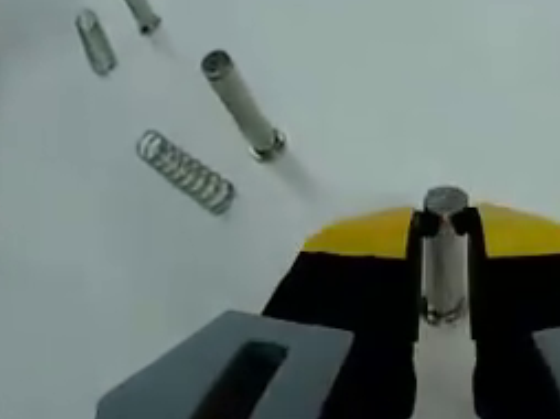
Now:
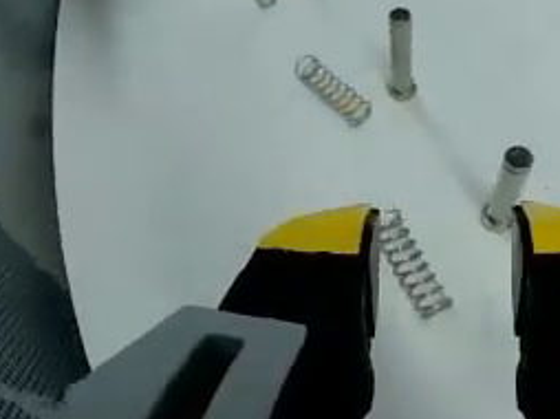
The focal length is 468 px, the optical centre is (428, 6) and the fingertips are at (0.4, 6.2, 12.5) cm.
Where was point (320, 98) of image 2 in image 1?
[173, 183]
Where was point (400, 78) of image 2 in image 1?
[256, 136]
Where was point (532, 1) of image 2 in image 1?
out of view
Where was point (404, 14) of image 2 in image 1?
[224, 59]
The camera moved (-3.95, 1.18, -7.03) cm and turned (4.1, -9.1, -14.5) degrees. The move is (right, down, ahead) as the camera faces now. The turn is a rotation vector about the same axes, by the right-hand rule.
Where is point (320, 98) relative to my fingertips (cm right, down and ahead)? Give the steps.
Match in image 1: (173, 183)
Lens distortion: too large to triangulate
Estimated depth ≈ 25.6 cm
Right of the camera ≈ -6.1 cm
Down from the camera ≈ 5.2 cm
Offset = (right, down, depth) − fingertips = (-6.1, 5.2, 25.6) − (0.4, 6.2, 12.5) = (-6.5, -1.0, 13.1) cm
Would the fingertips close on that exact spot? no
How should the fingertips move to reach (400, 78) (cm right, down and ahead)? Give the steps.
Match in image 1: (256, 136)
Lens distortion: too large to triangulate
Estimated depth ≈ 25.3 cm
Right of the camera = (x − centre x) × depth / focal length = (400 − 428) × 25.3 / 468 = -1.5 cm
Down from the camera = (y − centre y) × depth / focal length = (78 − 6) × 25.3 / 468 = 3.9 cm
Offset = (right, down, depth) − fingertips = (-1.5, 3.9, 25.3) − (0.4, 6.2, 12.5) = (-1.9, -2.3, 12.8) cm
Would the fingertips close on that exact spot? no
